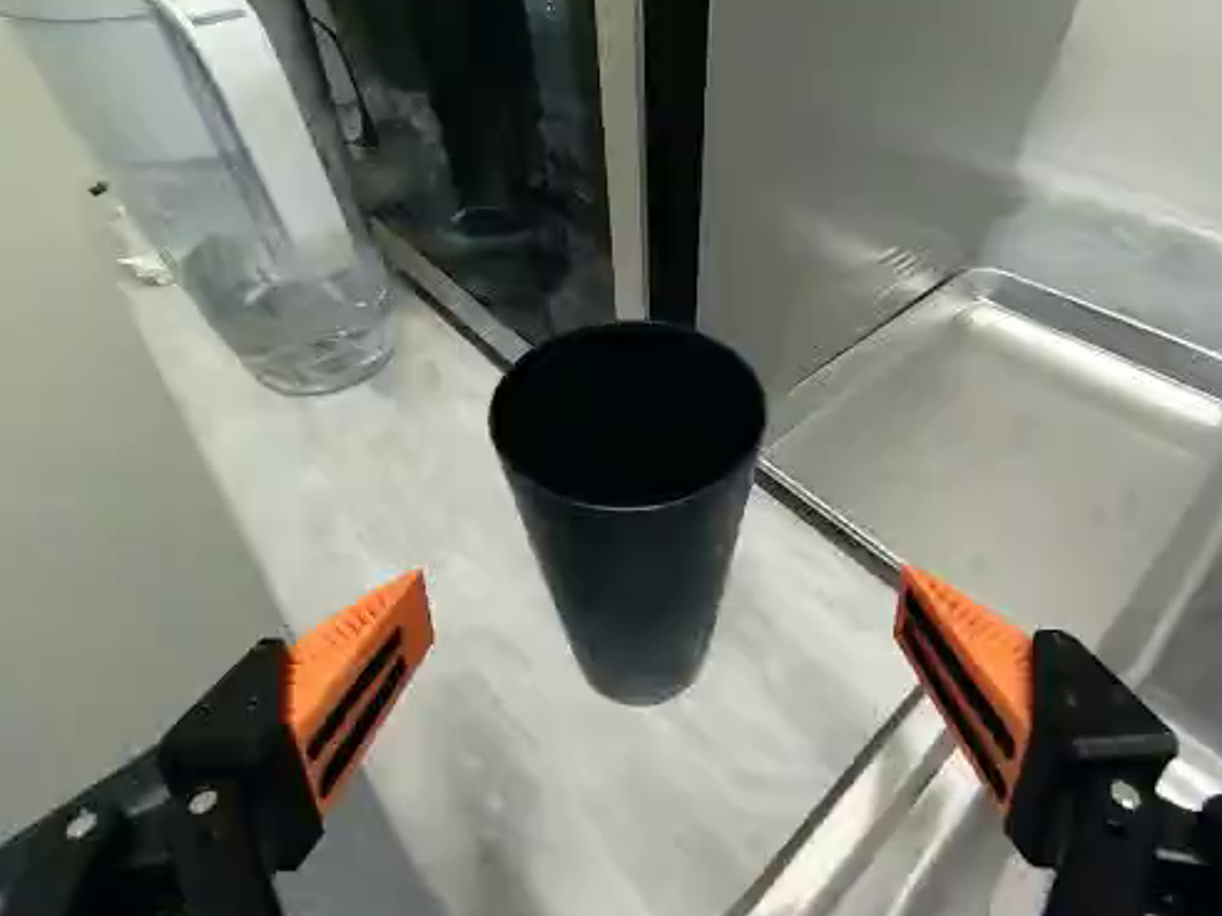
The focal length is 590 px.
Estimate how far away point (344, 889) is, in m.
0.899
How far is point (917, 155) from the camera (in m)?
0.334
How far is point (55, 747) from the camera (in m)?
0.879
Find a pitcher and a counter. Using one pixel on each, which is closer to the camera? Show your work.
Pitcher: pixel (212, 140), depth ~ 29.2 cm
Counter: pixel (424, 486), depth ~ 38.0 cm
Depths: 29.2 < 38.0
Closer: pitcher
